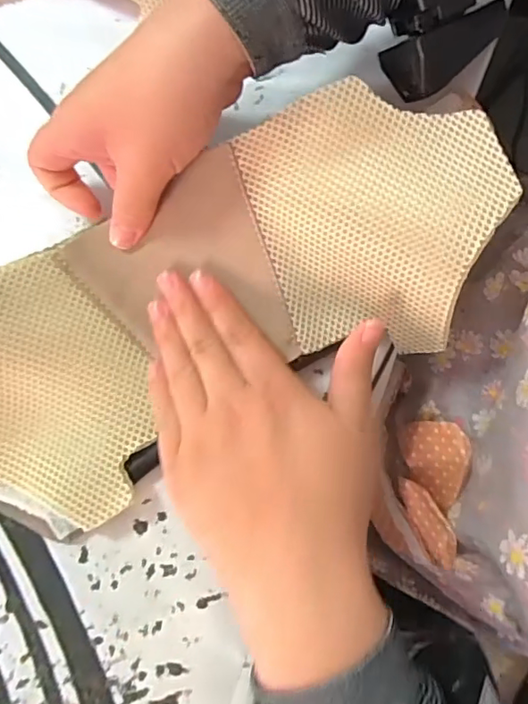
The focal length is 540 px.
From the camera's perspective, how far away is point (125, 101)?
0.780 feet

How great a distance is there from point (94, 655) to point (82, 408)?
12.6 cm

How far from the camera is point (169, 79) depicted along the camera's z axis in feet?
0.769

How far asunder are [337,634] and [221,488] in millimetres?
77

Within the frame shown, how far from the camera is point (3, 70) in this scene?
1.132 ft

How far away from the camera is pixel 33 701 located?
311 millimetres

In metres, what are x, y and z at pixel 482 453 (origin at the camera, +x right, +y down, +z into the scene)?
(0.120, 0.054, 0.287)

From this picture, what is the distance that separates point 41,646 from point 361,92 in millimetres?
325

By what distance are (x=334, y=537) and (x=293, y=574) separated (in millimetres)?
22

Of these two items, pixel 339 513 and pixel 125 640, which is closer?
pixel 339 513

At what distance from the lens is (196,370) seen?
0.284 metres

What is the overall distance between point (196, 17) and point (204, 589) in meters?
0.275

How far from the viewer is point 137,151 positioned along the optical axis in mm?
252

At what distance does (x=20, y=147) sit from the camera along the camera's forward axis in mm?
336

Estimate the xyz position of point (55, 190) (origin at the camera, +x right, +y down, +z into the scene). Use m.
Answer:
(-0.110, -0.089, 0.304)

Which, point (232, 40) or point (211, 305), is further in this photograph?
point (211, 305)

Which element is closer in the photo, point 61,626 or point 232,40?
point 232,40

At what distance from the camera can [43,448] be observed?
0.307 meters

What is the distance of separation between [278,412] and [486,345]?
0.139 metres

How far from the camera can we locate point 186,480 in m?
0.265

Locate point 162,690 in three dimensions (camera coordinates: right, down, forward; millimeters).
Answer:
(-49, 170, 303)
